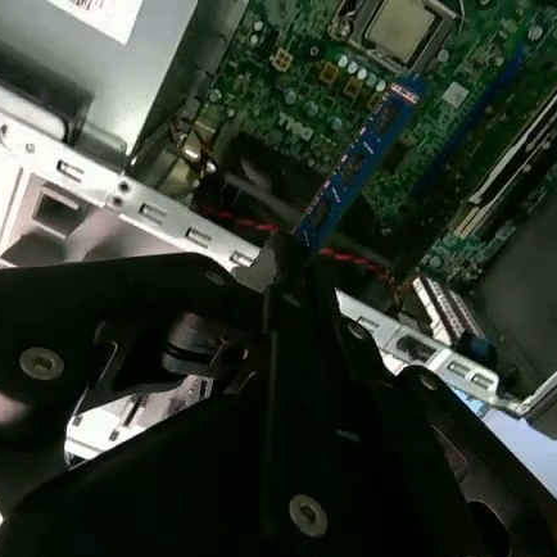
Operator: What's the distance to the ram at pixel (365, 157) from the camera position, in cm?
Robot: About 14.8 cm.
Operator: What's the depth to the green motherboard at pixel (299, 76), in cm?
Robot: I'd say 33.2 cm.
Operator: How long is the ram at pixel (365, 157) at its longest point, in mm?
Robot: 58 mm end to end.
